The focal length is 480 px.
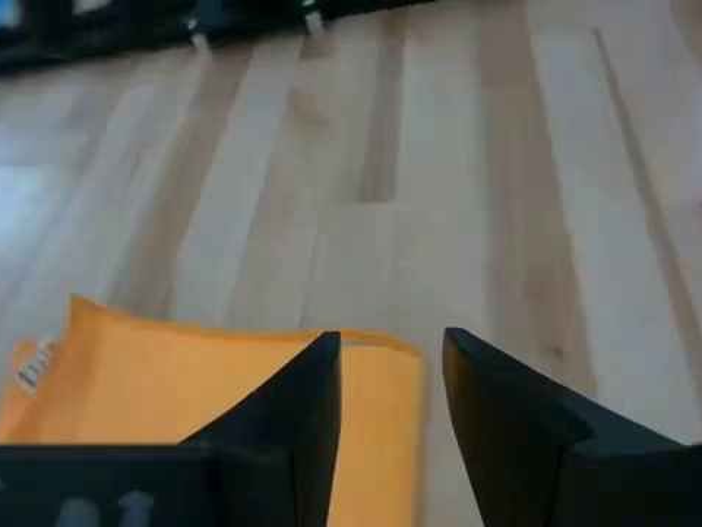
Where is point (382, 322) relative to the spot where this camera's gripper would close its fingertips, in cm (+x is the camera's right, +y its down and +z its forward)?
(0.7, 0.9, 12.7)

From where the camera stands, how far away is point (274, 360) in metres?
0.236

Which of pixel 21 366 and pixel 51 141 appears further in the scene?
pixel 51 141

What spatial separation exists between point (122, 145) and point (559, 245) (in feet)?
1.101

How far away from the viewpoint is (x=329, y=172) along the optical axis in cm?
30.8

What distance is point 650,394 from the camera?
0.191 m

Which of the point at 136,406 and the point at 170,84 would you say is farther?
the point at 170,84

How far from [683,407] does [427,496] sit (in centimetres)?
10.7

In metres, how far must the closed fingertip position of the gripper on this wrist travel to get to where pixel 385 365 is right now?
0.116

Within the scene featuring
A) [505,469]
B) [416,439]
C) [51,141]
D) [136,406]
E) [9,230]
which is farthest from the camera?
[51,141]

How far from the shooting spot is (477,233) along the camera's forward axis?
25.5 centimetres

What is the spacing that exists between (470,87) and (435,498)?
0.261 metres

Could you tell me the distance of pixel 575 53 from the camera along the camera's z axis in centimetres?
32.3

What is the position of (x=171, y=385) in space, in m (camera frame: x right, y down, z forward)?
(-0.092, 0.063, 0.241)

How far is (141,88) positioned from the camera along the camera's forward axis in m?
0.430

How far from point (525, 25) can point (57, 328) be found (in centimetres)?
38.4

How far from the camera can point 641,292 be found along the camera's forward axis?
217 millimetres

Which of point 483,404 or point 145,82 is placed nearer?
point 483,404

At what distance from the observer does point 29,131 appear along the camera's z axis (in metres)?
0.431

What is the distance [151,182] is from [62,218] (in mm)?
71

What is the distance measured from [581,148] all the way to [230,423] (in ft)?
0.894

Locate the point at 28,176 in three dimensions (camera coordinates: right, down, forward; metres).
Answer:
(-0.268, -0.072, 0.387)

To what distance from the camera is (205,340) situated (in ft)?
0.829

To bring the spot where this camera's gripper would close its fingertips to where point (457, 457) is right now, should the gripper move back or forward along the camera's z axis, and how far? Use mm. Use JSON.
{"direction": "forward", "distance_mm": 83}

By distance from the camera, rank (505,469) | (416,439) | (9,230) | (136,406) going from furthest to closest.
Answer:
(9,230), (136,406), (416,439), (505,469)

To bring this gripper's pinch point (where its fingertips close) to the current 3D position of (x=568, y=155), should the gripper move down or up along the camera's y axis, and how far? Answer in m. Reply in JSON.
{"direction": "up", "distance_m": 0.082}

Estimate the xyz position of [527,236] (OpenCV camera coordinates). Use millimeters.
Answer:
(92, -14, 247)
